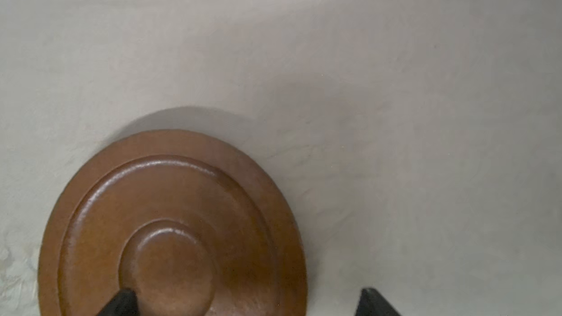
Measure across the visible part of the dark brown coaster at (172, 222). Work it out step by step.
True span: about 11.0 cm
Opposite edges: (39, 270), (305, 270)
Apparent span = 305 - 39 = 266 px
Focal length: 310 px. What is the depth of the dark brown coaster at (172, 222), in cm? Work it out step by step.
Distance from the camera = focal length * true span / apparent span = 310 * 11.0 / 266 = 12.8 cm
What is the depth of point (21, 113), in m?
0.145
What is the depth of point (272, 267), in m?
0.116
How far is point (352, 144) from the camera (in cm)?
12.1
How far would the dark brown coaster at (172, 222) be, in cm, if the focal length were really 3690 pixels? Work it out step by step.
Distance from the camera = focal length * true span / apparent span = 3690 * 11.0 / 266 = 152.6 cm
